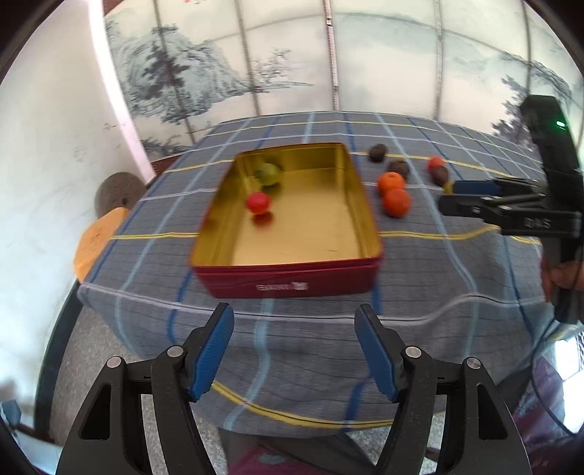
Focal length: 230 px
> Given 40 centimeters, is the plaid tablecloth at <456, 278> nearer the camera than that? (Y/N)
Y
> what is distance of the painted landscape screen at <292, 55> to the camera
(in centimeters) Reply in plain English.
The depth of the painted landscape screen at <292, 55> is 76.4 centimeters.
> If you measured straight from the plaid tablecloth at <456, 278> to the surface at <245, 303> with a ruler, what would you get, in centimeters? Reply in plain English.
The distance from the plaid tablecloth at <456, 278> to the surface at <245, 303> is 22.5 centimeters.
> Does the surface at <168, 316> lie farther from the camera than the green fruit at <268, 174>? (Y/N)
N
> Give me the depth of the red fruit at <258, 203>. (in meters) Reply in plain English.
Measured from the camera, the red fruit at <258, 203> is 0.283 meters away.
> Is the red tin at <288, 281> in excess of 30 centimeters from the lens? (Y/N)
N
